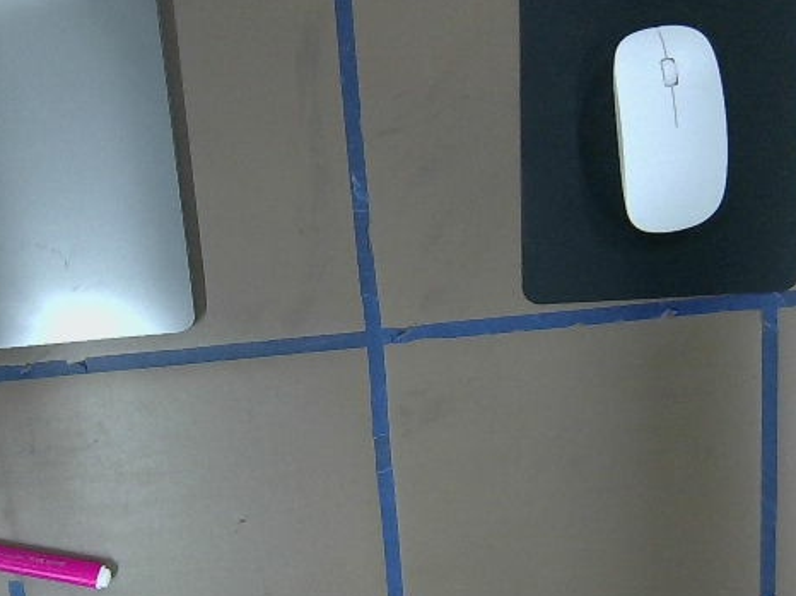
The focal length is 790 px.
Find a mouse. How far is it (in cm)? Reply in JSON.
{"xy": [667, 75], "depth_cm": 43.4}
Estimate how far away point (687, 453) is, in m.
0.493
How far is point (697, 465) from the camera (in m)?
0.494
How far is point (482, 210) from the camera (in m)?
0.470
